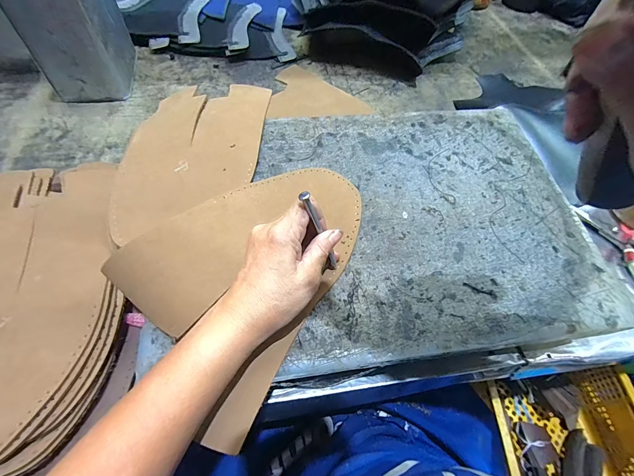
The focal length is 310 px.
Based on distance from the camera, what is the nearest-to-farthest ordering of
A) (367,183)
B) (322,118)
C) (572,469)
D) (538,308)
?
(538,308) → (367,183) → (322,118) → (572,469)

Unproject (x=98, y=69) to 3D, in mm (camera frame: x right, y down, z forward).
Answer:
(-332, -257, 472)

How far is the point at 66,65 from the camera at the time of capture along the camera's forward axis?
0.455m

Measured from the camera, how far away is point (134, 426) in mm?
175

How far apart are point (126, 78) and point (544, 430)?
4.060 ft

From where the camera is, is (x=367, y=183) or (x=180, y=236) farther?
(x=367, y=183)

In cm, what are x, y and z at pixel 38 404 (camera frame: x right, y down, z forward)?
(-20.5, 12.3, 22.8)

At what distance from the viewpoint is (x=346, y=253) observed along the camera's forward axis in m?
0.304

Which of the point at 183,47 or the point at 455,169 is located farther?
the point at 183,47

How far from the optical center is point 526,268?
0.308 meters

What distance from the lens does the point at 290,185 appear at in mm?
340

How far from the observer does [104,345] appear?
26.6 cm

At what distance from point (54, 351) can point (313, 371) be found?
0.212m

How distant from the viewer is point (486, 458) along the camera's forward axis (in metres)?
0.369

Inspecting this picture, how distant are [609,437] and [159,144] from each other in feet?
3.961

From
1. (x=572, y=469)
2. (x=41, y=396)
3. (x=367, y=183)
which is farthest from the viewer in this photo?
(x=572, y=469)

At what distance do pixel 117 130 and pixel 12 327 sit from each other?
33.1cm

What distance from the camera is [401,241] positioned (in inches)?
12.49

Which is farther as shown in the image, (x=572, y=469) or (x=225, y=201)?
(x=572, y=469)

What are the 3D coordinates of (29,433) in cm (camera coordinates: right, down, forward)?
(-20.5, 13.9, 22.1)

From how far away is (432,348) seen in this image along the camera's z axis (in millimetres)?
263

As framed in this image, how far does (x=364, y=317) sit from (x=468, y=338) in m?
0.092

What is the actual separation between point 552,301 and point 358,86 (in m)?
0.485
